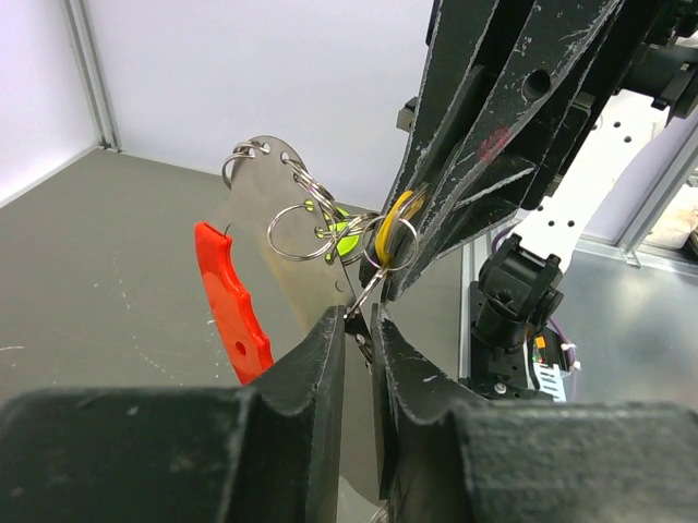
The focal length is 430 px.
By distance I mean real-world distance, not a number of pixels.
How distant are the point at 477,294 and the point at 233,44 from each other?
1.839 feet

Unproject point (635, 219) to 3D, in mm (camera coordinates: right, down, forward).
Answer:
(490, -74, 736)

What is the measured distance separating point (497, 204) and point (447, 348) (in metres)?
0.396

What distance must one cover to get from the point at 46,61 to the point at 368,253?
82.3cm

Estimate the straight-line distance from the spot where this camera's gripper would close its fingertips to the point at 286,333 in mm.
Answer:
396

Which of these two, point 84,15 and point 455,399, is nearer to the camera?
point 455,399

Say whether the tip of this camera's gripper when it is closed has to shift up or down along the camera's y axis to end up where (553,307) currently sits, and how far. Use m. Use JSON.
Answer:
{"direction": "down", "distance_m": 0.031}

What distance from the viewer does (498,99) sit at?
131 millimetres

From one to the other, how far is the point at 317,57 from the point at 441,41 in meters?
0.609

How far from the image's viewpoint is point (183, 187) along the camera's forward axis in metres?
0.744

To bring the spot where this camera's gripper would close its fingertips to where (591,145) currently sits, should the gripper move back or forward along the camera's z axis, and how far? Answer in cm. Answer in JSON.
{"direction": "forward", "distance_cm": 29.3}

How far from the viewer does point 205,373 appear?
0.474m

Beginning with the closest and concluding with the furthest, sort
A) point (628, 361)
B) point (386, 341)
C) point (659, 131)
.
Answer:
1. point (386, 341)
2. point (659, 131)
3. point (628, 361)

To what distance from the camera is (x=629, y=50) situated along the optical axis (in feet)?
0.476

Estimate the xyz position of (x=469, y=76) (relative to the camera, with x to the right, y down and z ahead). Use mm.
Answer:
(37, -59, 135)

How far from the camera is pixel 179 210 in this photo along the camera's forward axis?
2.274 ft

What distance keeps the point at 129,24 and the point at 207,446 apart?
0.882m

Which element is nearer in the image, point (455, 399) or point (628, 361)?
point (455, 399)

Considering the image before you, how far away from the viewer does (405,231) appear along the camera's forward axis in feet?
0.453

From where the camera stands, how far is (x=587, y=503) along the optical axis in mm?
29

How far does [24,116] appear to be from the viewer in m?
0.677

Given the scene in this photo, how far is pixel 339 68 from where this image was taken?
68.4cm

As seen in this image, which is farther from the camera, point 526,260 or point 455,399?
point 526,260

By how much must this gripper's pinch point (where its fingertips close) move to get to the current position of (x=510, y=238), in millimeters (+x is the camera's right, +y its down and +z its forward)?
(173, -46, 323)

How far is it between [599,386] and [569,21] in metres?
0.528

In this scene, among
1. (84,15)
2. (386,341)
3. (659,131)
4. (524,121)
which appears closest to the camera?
(386,341)

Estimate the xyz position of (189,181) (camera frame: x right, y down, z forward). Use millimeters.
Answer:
(-297, -145, 762)
